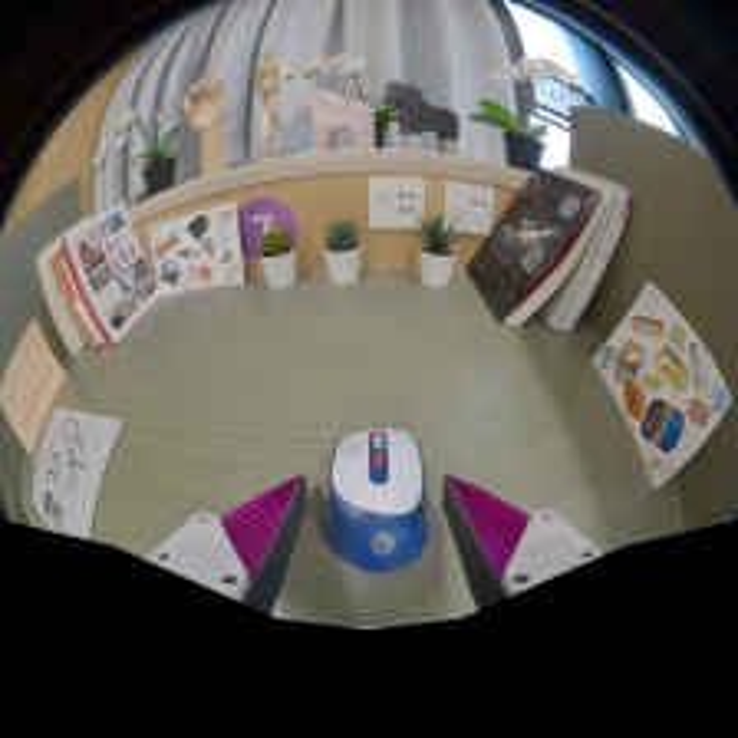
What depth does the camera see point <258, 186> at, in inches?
14.6 in
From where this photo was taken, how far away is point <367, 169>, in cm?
36.2 cm
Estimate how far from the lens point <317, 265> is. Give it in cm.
47.0 cm
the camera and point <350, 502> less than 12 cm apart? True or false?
false
